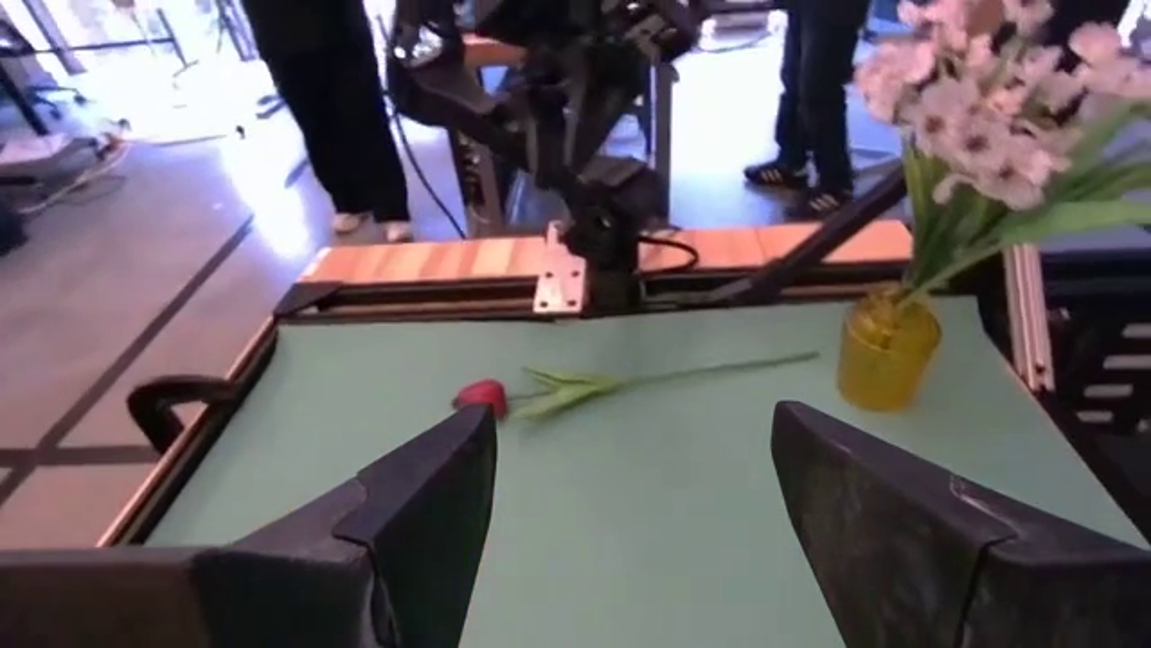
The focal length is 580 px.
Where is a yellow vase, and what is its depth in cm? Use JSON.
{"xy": [892, 333], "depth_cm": 45.6}
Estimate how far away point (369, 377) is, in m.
0.573
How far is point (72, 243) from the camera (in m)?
2.708
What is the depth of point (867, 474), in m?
0.076
